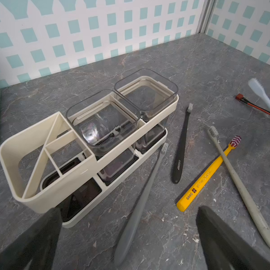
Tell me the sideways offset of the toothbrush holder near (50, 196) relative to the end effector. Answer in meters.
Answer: Around 0.07 meters left.
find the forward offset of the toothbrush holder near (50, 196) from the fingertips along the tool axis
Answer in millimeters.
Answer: About 33 millimeters.
